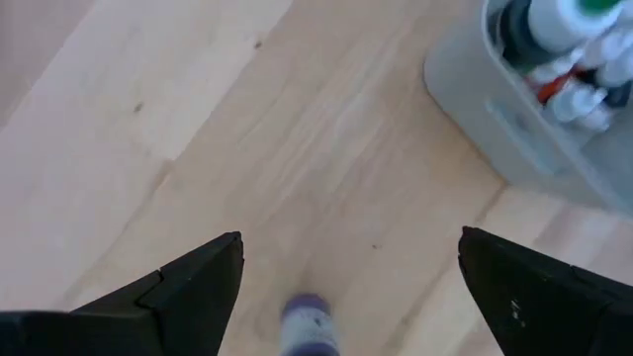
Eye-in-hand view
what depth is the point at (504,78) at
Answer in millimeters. The point at (504,78) sits about 139 millimeters away.
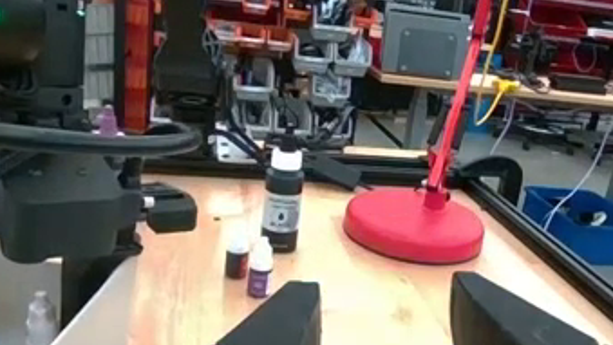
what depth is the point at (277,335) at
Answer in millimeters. The point at (277,335) sits about 76 millimeters away.
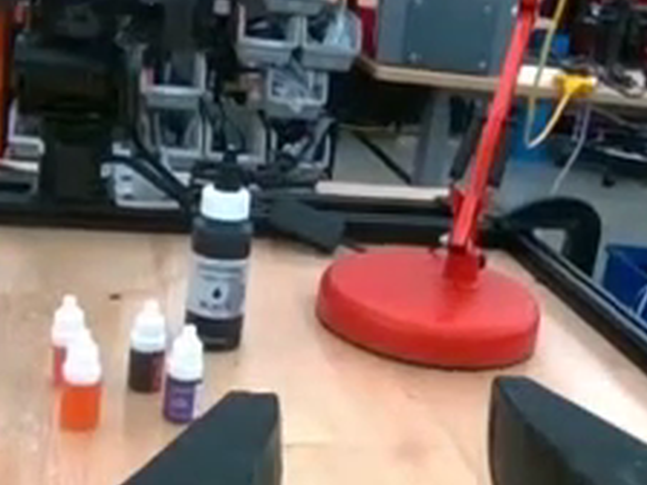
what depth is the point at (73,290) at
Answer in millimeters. The point at (73,290) sits about 605 millimeters away.
